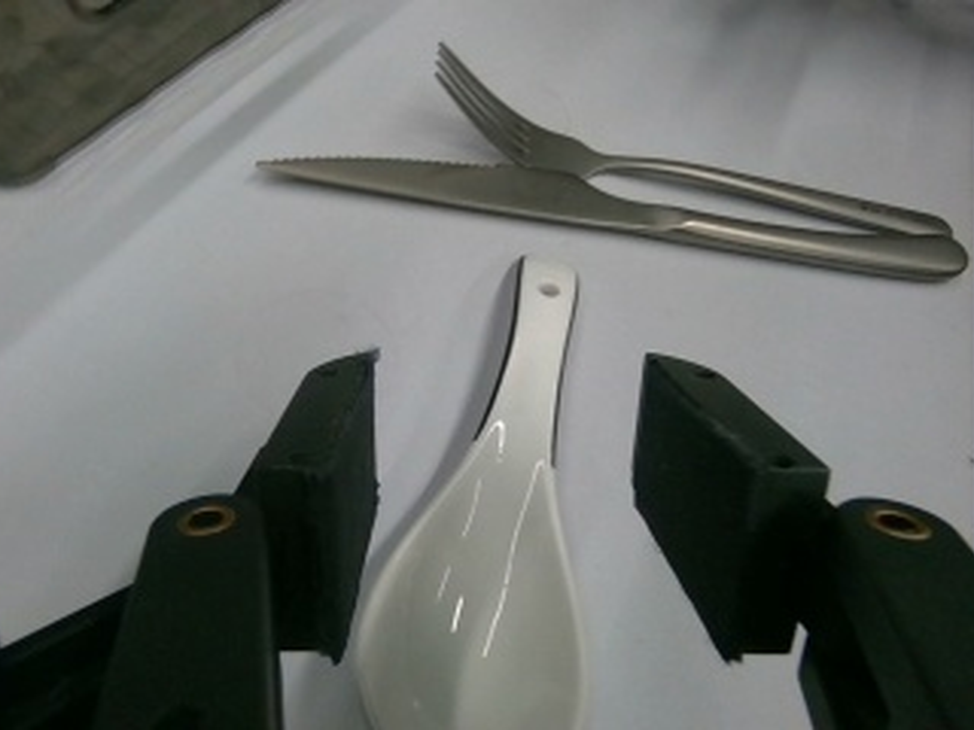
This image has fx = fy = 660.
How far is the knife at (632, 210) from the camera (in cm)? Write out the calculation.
Physical size ~ 21.6 cm
Opposite edges: (310, 158), (962, 264)
Apparent size = sqrt((962 - 310)**2 + (264 - 158)**2) = 661 px
Distance from the camera = focal length * physical size / apparent size = 660 * 21.6 / 661 = 21.6 cm
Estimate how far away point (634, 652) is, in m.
0.143
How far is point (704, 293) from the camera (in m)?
0.201
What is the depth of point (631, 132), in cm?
23.6
